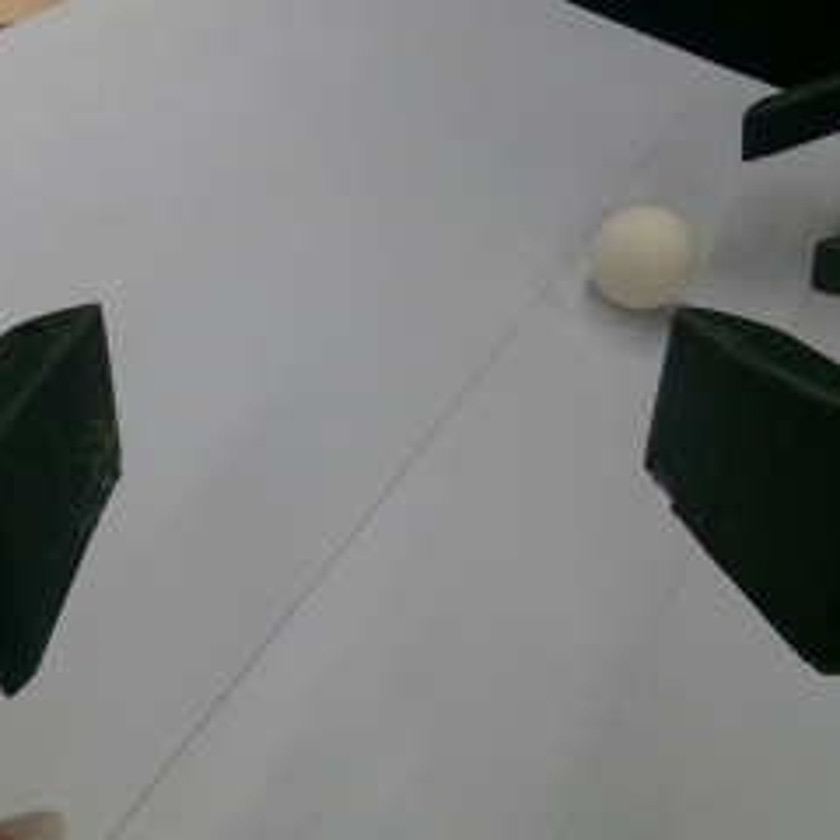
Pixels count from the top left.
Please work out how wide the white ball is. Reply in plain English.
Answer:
About 38 millimeters, judging by the image.
